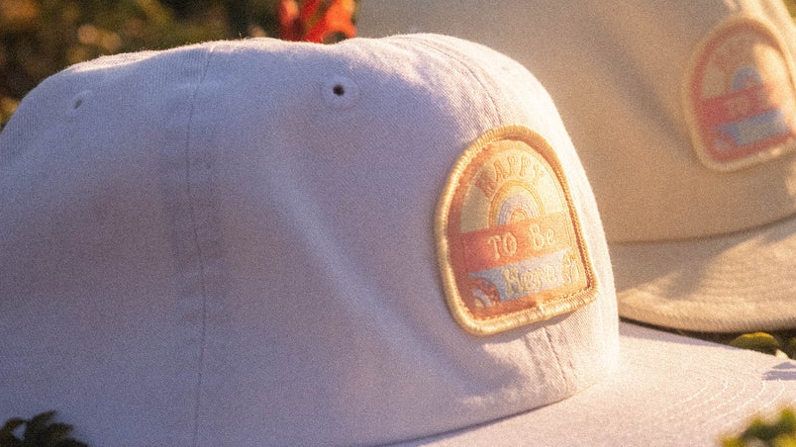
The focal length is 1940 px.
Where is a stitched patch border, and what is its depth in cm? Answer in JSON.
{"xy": [510, 235], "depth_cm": 52.4}
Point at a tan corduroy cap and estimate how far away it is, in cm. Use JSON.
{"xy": [692, 122], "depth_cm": 65.6}
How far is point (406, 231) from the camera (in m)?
0.507
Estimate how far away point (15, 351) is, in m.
0.498
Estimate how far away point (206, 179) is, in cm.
49.5
